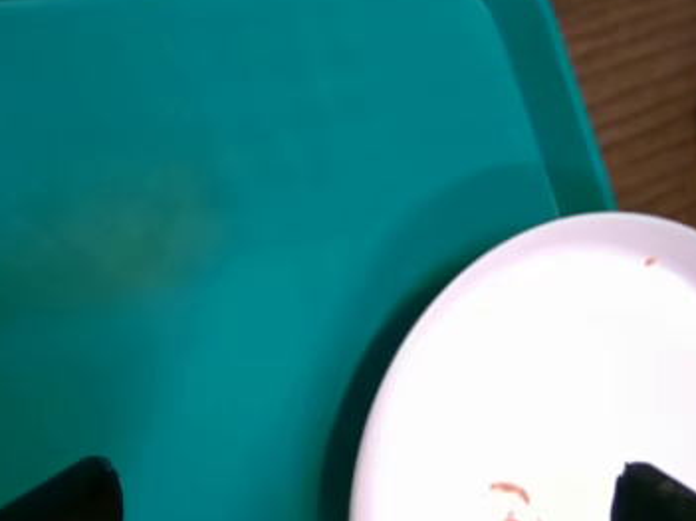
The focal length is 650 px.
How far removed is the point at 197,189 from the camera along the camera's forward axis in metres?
0.19

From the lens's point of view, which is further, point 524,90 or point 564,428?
point 524,90

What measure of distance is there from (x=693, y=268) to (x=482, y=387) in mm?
87

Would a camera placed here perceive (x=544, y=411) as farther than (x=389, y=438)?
Yes

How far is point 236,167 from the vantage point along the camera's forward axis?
0.643 ft

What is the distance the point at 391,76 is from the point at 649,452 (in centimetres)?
16.2

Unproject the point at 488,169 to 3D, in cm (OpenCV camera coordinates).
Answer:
(5.1, -3.3, 23.1)

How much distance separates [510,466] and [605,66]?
0.546ft

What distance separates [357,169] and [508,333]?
2.87 inches

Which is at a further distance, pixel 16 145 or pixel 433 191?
pixel 433 191

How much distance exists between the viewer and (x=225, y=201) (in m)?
0.19

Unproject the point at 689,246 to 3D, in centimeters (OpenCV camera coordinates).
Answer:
(11.6, -0.5, 21.4)

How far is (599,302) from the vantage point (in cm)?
22.2

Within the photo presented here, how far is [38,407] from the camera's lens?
167mm

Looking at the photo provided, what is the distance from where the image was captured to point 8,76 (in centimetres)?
17.6

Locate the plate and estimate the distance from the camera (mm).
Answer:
(603, 405), 223 mm

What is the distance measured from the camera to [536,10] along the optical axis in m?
0.23

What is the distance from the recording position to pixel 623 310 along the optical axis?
22.5 centimetres
